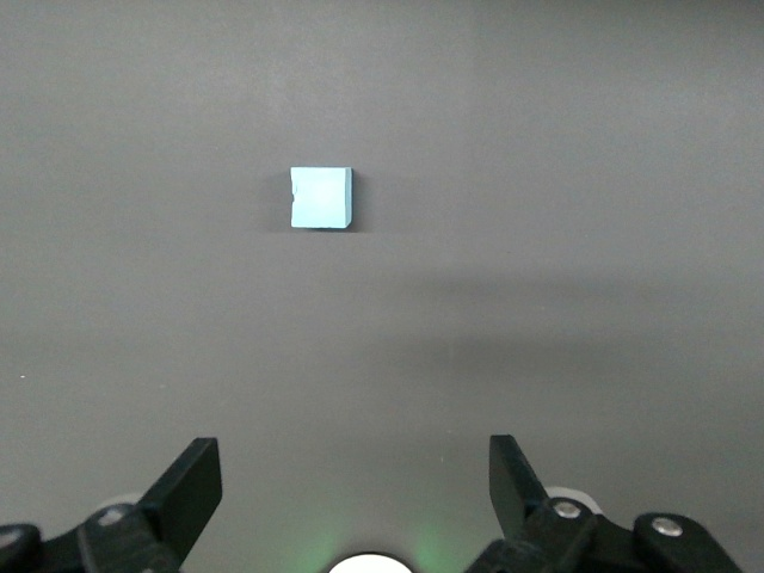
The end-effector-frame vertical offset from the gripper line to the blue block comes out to 14.0cm up.
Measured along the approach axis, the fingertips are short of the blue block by 33.8cm.
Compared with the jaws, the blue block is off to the left.
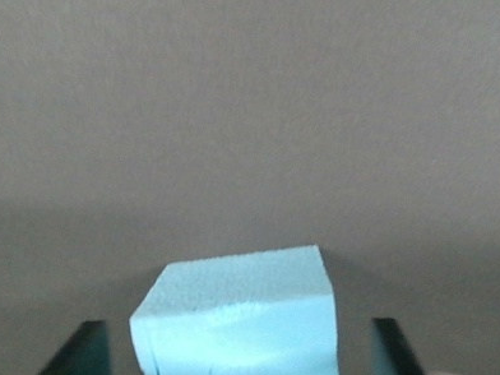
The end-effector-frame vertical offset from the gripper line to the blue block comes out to 1.9cm up.
